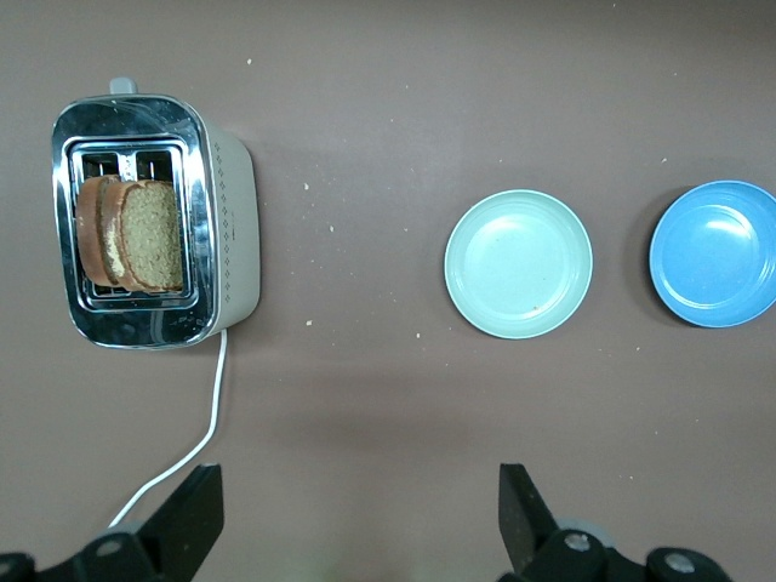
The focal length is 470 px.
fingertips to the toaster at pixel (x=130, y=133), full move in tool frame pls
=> Left 24.1 centimeters, up 19.2 centimeters and forward 30.0 centimeters.
